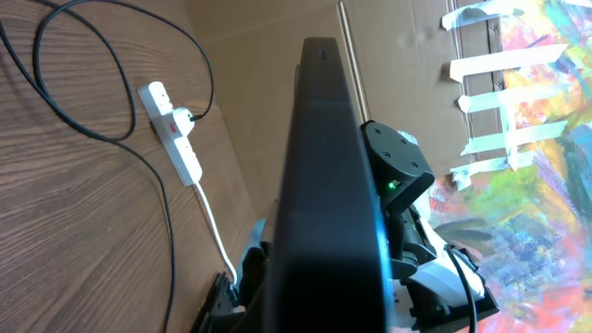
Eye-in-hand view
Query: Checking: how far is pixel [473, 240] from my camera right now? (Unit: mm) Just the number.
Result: 1028
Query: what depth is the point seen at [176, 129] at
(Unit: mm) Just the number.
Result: 537
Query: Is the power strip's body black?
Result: No, its body is white.
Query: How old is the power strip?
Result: Can't tell its age from the photo.
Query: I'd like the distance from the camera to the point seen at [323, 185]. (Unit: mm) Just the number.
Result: 55
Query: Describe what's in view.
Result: A long black bar reaches up the middle of the frame in front of black-and-white robotic hardware, with a brown wood-grain surface, a black cable and a white power strip on the left, and brown panels and a taped-up colorful painted sheet on the right.
